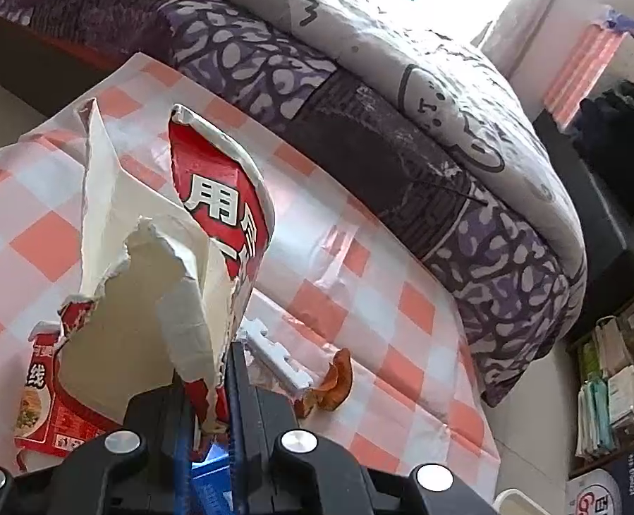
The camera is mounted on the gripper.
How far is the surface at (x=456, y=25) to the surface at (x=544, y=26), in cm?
54
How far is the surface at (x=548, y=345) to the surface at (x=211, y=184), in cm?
77
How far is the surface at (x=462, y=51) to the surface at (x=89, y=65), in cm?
127
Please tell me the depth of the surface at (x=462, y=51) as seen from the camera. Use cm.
138
